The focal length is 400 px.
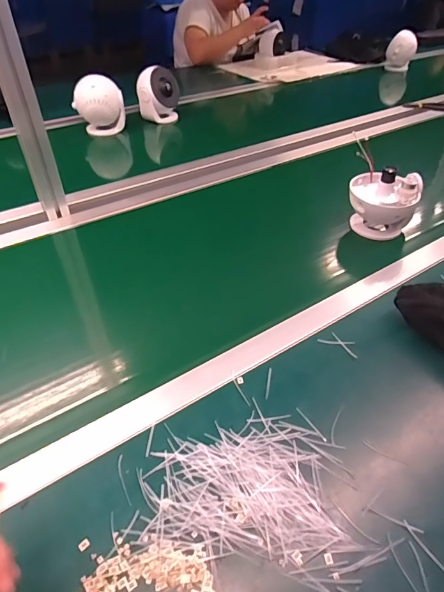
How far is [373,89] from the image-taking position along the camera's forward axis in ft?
5.779

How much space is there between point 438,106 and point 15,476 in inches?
55.29

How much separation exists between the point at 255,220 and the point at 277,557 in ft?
2.253

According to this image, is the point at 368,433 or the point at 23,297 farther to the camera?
the point at 23,297

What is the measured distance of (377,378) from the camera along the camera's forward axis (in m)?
0.490

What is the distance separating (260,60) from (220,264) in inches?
43.43

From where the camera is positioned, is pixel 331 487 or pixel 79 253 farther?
pixel 79 253

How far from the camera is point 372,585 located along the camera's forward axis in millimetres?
335

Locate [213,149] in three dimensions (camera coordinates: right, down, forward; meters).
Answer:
(-0.038, -0.661, 1.810)

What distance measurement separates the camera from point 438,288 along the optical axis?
544 millimetres

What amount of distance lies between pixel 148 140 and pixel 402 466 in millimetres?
1078

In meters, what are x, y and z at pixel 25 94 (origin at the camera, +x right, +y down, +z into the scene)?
(-0.301, -0.312, 0.632)

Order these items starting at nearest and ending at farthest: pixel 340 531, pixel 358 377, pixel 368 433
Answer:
pixel 340 531 < pixel 368 433 < pixel 358 377

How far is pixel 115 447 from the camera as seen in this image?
1.409ft

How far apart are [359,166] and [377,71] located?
127.7 cm

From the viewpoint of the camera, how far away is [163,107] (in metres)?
1.133

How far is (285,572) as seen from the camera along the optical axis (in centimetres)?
34.4

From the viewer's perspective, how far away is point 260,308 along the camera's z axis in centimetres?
99.5

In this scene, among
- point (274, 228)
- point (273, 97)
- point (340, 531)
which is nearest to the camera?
point (340, 531)

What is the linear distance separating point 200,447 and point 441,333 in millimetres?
326

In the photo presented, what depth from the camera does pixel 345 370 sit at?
49.9 cm

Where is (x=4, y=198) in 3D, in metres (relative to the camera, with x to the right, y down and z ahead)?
(-0.636, -0.286, 1.214)

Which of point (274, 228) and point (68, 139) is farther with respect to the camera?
point (68, 139)
